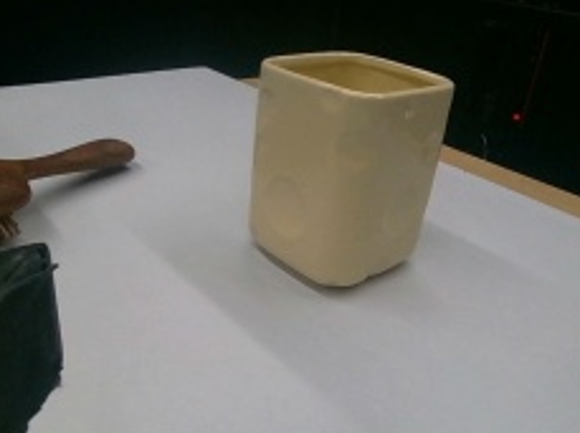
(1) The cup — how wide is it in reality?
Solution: Side to side, the width of the cup is about 94 mm.
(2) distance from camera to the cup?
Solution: Along the camera's viewing axis, the cup is 245 mm out.
